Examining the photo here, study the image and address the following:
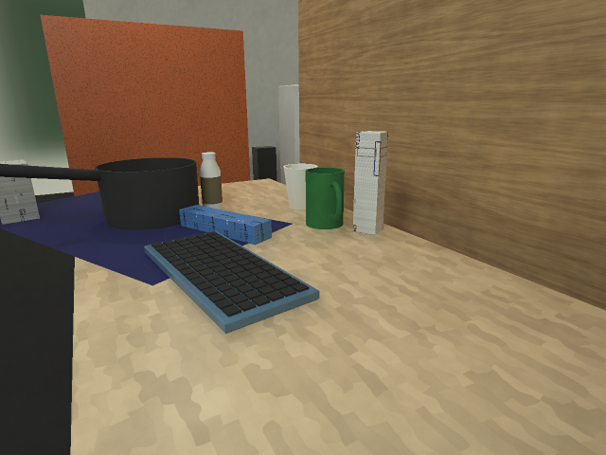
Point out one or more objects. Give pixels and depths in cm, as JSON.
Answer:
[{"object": "box", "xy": [369, 181], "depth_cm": 71.1}, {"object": "pot", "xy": [131, 190], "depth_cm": 74.8}, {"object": "keyboard", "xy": [229, 280], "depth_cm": 51.4}, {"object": "bottle", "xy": [210, 182], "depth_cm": 89.0}]

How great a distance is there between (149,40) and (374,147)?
891 mm

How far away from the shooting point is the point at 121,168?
88.7 cm

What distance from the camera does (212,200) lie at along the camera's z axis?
90.3 cm

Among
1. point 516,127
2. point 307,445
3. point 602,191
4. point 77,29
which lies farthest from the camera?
point 77,29

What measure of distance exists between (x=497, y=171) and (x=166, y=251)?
57.8 centimetres

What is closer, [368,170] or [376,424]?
[376,424]

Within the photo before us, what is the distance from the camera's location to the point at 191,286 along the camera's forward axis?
1.649 feet

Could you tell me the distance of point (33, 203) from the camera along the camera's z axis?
2.759 ft

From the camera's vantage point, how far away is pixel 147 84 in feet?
4.02

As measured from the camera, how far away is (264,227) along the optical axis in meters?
0.70

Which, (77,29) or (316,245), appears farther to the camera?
(77,29)

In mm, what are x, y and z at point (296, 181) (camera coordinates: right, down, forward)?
(-14, -103, 886)

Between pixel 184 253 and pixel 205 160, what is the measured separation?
33.9 centimetres

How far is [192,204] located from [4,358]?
141.2 cm

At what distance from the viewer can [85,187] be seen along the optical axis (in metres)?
1.22

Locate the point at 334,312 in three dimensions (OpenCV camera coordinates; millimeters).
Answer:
(38, 101, 467)

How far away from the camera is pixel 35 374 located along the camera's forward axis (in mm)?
1531
